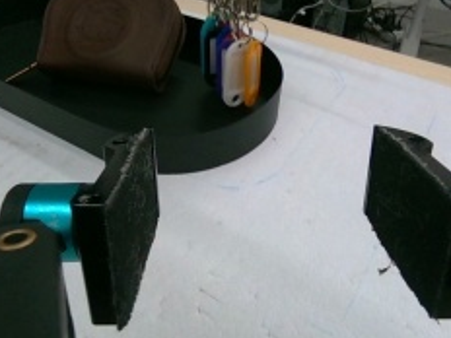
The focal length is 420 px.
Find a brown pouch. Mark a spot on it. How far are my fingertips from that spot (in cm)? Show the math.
Where the fingertips would meet: pixel (262, 206), depth ≈ 11.2 cm
Brown pouch: pixel (113, 33), depth ≈ 31.5 cm
Ahead = object depth - fingertip depth = 31.5 - 11.2 = 20.3 cm
Right of the fingertips ≈ -9.5 cm
Down from the fingertips ≈ -11.7 cm
Straight-line distance = √(ahead² + right² + down²) = √(20.3² + (-9.5)² + (-11.7)²) = 25.3 cm
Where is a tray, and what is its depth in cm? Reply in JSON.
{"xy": [207, 133], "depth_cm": 24.6}
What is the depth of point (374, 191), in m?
0.119
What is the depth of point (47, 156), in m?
0.274
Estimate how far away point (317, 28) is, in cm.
166.3
